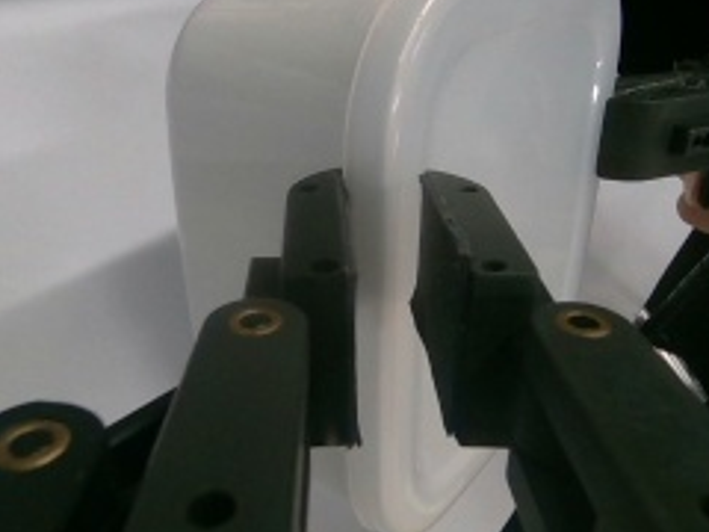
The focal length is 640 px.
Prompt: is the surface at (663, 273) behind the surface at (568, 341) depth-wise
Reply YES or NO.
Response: YES

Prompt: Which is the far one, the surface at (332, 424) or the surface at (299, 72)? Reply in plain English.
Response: My answer is the surface at (299, 72).

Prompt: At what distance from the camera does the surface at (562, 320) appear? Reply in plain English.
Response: 7.5 cm.

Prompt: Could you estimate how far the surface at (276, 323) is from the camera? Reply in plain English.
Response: Depth: 7.4 cm.

